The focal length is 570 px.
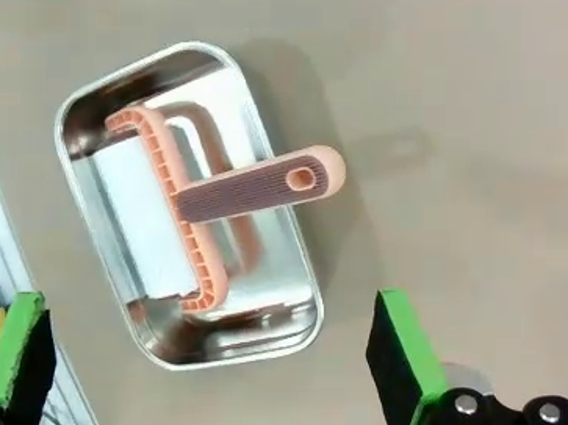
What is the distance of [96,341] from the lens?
0.43 metres

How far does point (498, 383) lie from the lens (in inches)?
14.02

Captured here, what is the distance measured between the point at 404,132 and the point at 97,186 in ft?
0.63

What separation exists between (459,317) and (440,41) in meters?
0.17

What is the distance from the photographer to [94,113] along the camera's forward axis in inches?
13.21

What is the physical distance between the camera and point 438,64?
317 millimetres

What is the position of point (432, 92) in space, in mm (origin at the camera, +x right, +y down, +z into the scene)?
(89, -69, 323)

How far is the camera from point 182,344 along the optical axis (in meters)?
0.36

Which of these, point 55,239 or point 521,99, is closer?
point 521,99

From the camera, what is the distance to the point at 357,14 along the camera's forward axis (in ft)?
1.05

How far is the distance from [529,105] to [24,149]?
14.08 inches

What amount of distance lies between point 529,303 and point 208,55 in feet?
0.82

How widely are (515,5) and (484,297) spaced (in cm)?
17.9

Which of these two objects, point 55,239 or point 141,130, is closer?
point 141,130

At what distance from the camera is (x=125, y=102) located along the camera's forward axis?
0.34 metres

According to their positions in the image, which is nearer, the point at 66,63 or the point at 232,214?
the point at 232,214

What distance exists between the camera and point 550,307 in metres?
0.34

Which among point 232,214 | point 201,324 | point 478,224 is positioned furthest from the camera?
point 201,324

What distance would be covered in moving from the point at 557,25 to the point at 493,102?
0.201 ft

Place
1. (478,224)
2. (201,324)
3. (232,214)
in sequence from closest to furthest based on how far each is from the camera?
(232,214) < (478,224) < (201,324)

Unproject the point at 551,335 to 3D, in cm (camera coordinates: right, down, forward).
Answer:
(17.7, 8.2, 34.0)

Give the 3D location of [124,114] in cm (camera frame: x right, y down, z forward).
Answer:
(-9.7, -5.9, 33.2)

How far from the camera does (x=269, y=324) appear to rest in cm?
35.4
